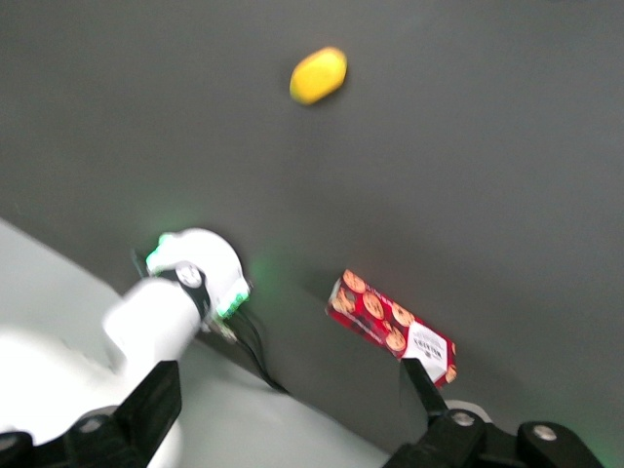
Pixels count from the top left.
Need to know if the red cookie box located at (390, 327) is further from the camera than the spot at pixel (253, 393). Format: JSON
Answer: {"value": false}
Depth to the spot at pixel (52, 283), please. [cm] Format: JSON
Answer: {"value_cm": 77.7}
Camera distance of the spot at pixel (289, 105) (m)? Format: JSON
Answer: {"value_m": 0.559}
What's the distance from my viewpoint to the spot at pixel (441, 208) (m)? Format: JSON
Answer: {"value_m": 0.583}
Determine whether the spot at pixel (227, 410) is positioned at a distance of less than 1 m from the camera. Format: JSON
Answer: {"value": true}
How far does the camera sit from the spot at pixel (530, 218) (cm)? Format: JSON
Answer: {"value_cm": 56.1}
